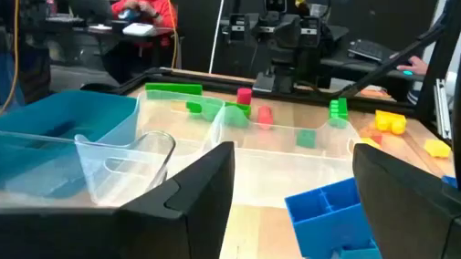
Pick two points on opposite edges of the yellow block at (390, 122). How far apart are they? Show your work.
Real span ≈ 6.4 cm
Opposite edges: (375, 119), (405, 126)
Span in the image = √((405 - 375)² + (126 - 119)²) = 31 px
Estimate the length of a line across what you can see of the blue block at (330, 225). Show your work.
Real span ≈ 5.2 cm
Opposite edges: (319, 188), (337, 248)
Span in the image = √((337 - 319)² + (248 - 188)²) = 63 px
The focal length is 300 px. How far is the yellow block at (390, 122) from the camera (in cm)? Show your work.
Depth = focal length · real span / span in the image = 300 · 6.4 / 31 = 61.9 cm
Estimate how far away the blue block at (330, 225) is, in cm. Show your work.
Depth = focal length · real span / span in the image = 300 · 5.2 / 63 = 24.8 cm
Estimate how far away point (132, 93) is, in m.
0.688
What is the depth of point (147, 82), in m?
0.774
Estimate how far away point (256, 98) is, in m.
0.756
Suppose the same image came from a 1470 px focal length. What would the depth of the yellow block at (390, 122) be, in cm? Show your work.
Depth = focal length · real span / span in the image = 1470 · 6.4 / 31 = 303.5 cm
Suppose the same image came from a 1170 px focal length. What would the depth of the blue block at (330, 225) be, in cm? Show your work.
Depth = focal length · real span / span in the image = 1170 · 5.2 / 63 = 96.6 cm
